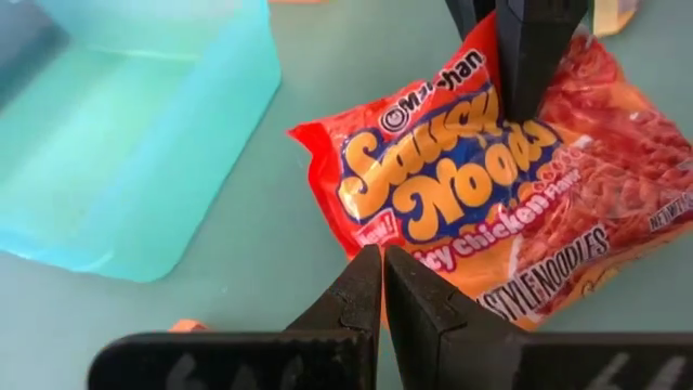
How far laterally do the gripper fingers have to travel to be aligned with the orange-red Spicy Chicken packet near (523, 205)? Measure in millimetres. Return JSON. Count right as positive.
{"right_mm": 49}
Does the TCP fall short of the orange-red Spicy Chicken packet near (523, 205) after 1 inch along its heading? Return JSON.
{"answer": false}
